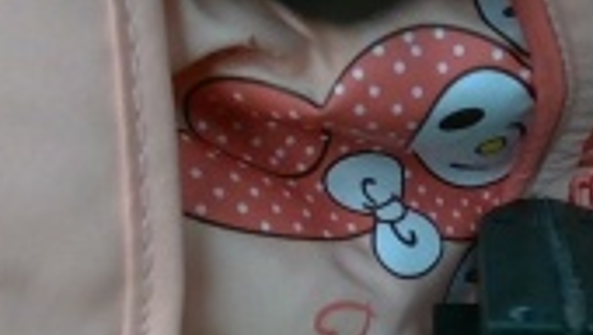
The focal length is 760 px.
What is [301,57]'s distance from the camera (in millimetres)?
99

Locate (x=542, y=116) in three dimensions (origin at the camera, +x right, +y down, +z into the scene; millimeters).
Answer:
(28, -6, 82)

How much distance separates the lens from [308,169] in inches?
4.16

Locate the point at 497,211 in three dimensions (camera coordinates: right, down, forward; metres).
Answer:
(0.025, 0.005, 0.091)

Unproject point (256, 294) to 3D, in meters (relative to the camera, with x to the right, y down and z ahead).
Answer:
(-0.005, 0.017, 0.105)

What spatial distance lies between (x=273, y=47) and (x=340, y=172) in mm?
18

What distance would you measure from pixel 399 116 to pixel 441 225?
18mm

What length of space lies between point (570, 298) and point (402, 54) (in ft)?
0.114

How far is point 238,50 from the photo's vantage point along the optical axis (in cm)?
10.0

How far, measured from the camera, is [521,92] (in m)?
0.080

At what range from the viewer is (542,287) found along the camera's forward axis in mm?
77

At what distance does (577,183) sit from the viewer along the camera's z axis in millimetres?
93

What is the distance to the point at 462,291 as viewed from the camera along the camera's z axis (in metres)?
0.091

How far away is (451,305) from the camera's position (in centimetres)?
8.8

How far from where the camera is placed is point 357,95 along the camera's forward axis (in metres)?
0.099
